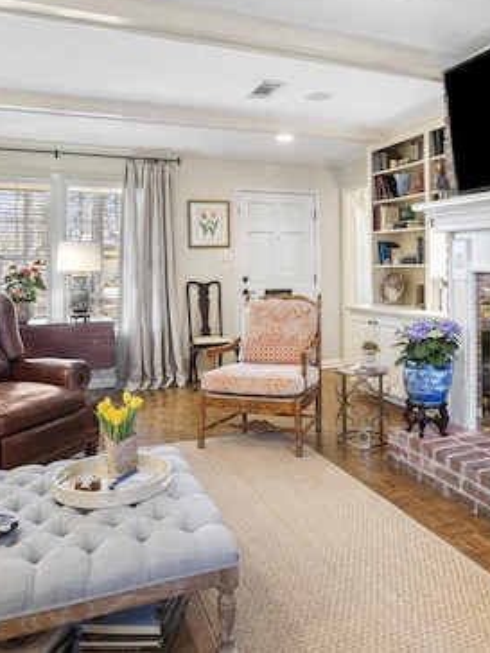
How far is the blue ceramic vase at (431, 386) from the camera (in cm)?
310.5
